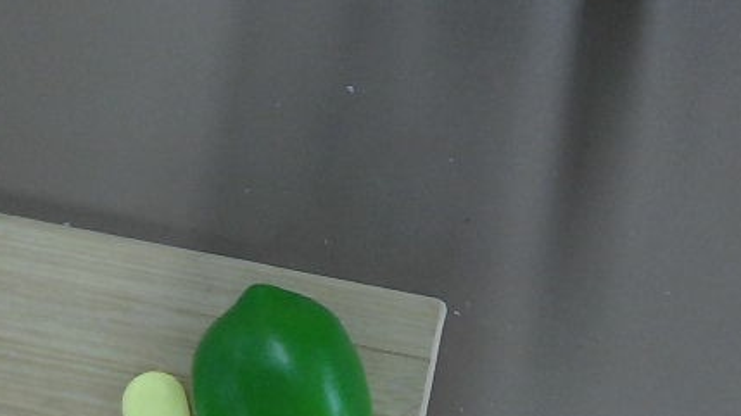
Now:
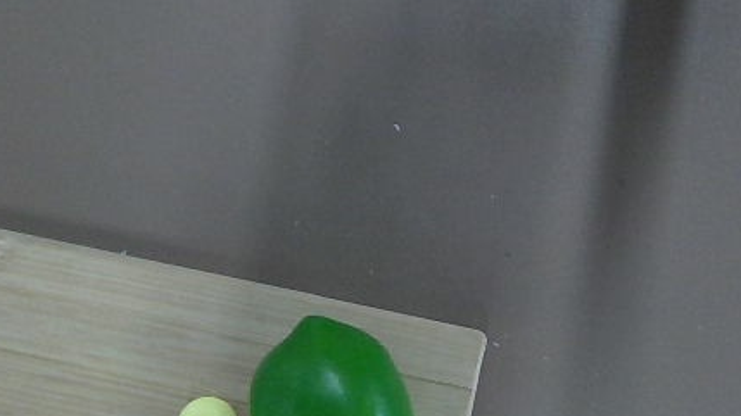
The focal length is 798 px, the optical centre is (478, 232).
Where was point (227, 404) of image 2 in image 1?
[174, 379]
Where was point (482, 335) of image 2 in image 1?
[442, 304]
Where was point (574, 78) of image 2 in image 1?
[535, 35]
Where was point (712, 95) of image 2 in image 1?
[679, 51]
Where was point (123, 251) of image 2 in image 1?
[66, 222]
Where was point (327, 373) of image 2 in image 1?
[272, 343]
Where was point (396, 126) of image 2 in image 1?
[349, 88]
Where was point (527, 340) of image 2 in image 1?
[489, 309]
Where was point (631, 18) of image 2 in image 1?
out of view
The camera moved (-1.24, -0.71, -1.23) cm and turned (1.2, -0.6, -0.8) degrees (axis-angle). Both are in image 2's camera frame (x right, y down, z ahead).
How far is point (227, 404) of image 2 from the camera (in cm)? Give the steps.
In image 1: (174, 379)
Lens distortion: small
Without the rotation = (174, 379) rotated by (-1.2, 0.6, 0.8) degrees = (180, 392)
Parallax in x = 180 − 227 = -47 px
Pixels from centre = 180 − 478 = -298 px
Depth = (focal length × move right − pixels from centre × move ahead) ÷ parallax = (798 × (-1.24) − (-298) × (-1.23)) ÷ (-47) = (-989.52 − 366.54) ÷ (-47) = -1356.06 ÷ (-47) = 28.9 cm
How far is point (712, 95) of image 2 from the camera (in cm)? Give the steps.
In image 1: (679, 51)
Lens distortion: small
Without the rotation = (679, 51) rotated by (-1.2, 0.6, 0.8) degrees = (689, 71)
Parallax in y = 71 − 95 = -24 px
Pixels from centre = 71 − 232 = -161 px
Depth = (focal length × move down − pixels from centre × move ahead) ÷ parallax = (798 × (-0.71) − (-161) × (-1.23)) ÷ (-24) = (-566.58 − 198.03) ÷ (-24) = -764.61 ÷ (-24) = 31.9 cm
